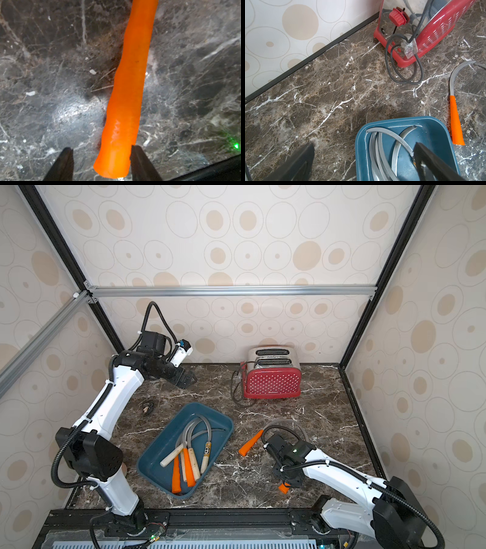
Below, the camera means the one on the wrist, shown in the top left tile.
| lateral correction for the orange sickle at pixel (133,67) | right |
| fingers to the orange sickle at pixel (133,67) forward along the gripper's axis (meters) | 0.03 |
